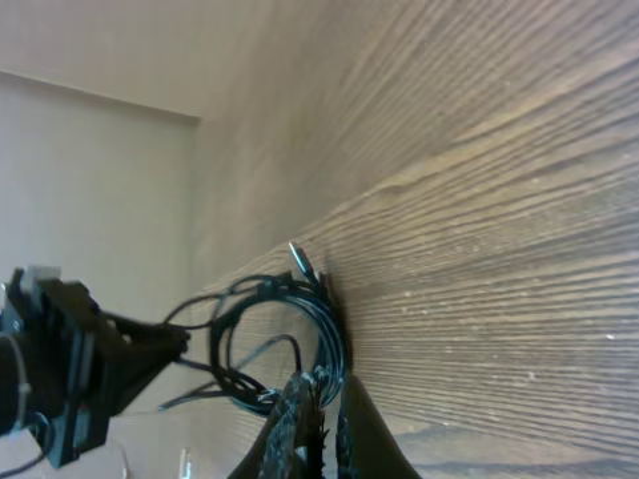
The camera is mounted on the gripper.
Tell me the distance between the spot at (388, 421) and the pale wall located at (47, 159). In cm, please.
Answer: 84.6 centimetres
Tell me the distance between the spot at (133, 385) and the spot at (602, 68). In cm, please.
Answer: 31.4 centimetres
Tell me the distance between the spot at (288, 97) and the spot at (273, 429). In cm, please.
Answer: 46.8 centimetres
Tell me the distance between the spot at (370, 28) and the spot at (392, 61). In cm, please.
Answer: 5.1 centimetres
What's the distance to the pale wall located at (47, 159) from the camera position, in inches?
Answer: 33.4 inches
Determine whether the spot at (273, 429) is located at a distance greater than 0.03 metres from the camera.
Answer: yes
